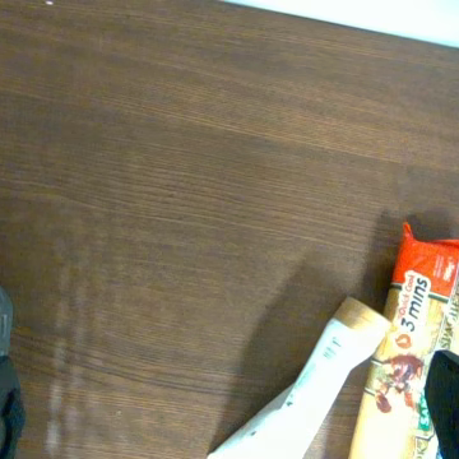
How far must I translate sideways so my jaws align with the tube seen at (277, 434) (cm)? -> Right 4.7 centimetres.
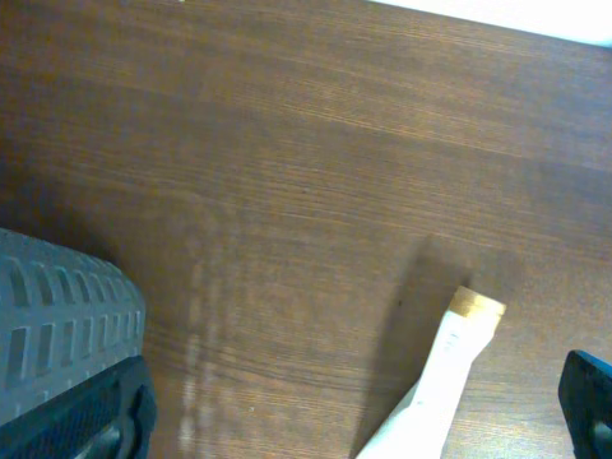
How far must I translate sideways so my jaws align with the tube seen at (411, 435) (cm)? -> Right 5.1 centimetres.
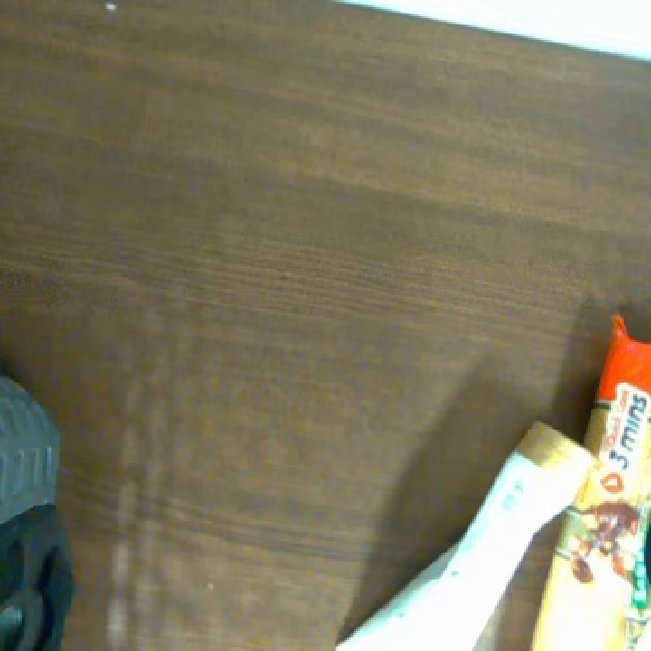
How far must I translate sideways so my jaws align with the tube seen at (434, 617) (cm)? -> Right 5.0 centimetres.
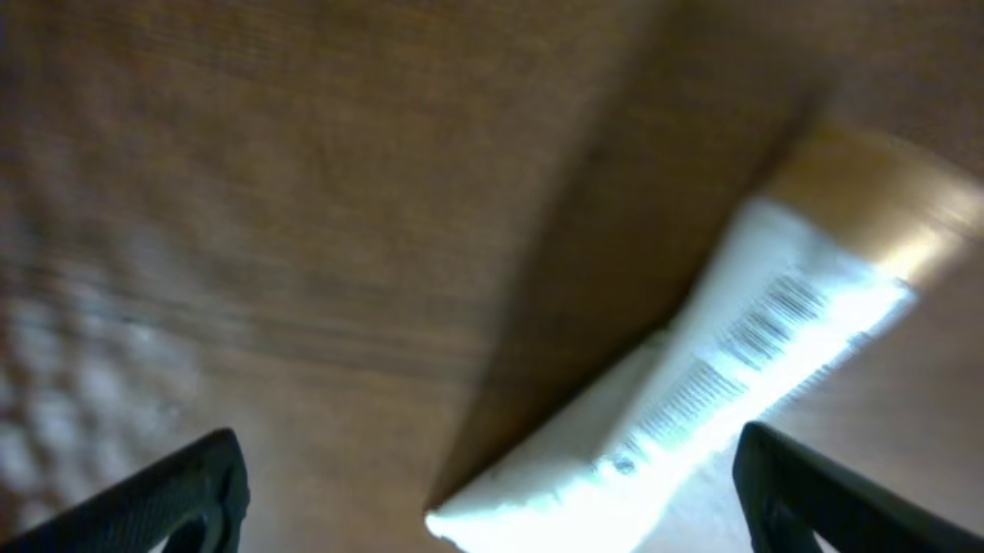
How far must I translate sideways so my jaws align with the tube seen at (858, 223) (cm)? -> Right 9.4 centimetres.
